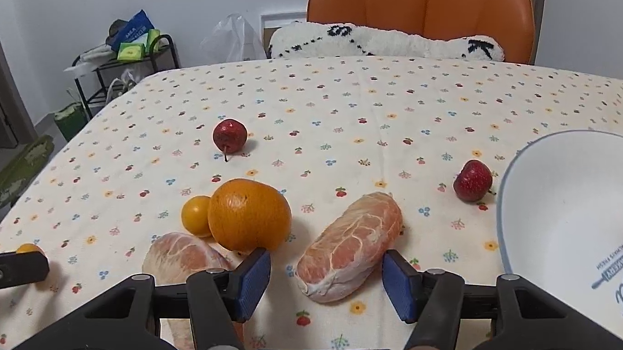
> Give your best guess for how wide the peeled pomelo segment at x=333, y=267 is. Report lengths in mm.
Best guess: 29 mm.
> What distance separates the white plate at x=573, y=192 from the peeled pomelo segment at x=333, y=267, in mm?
Close to 158 mm.
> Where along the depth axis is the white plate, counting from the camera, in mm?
Approximately 174 mm.
